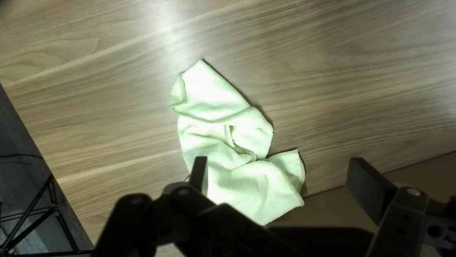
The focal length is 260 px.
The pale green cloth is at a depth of 36.1 cm.
